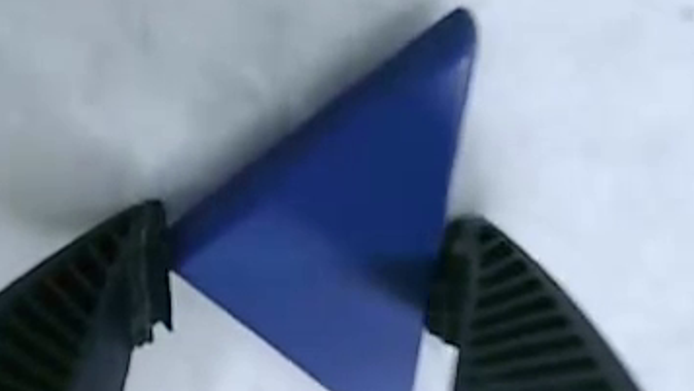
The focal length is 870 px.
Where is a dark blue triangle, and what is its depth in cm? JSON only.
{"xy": [315, 246], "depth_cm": 10.7}
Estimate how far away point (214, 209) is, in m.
0.108
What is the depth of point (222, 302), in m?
0.113
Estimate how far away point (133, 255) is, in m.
0.105
